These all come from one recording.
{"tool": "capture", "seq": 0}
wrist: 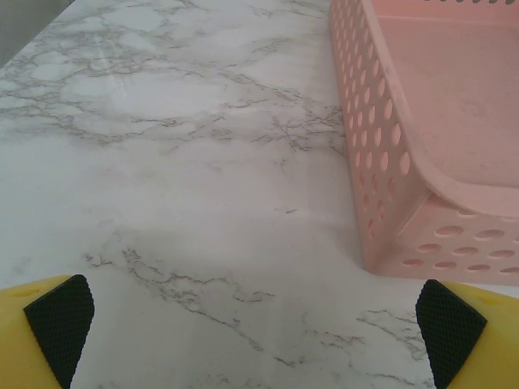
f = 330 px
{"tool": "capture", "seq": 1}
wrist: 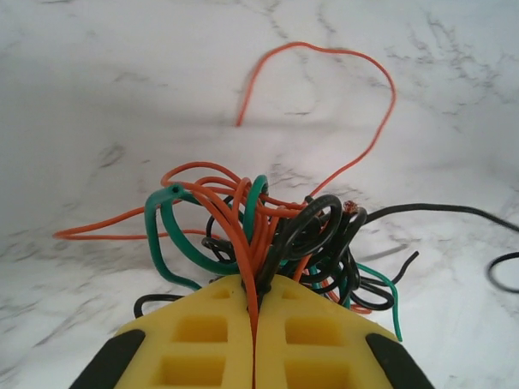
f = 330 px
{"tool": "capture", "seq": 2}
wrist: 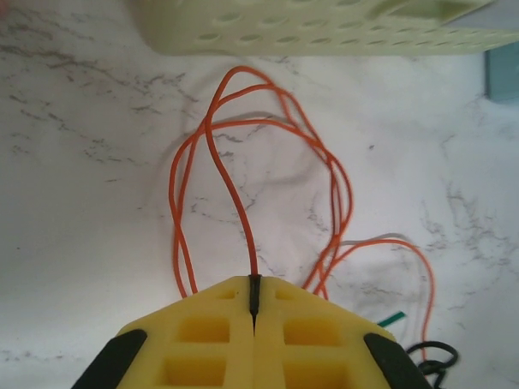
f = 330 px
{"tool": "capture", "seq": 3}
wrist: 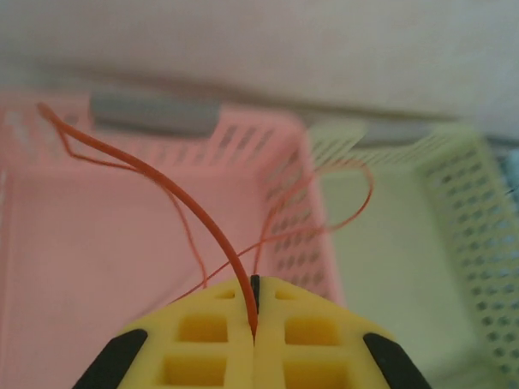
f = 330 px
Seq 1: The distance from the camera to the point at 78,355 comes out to 14.1 cm.
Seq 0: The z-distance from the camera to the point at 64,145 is 21.3 cm.
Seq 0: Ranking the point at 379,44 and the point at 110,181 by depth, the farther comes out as the point at 110,181.
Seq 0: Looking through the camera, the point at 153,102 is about 24.1 cm away.
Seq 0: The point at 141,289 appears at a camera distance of 16.0 cm.
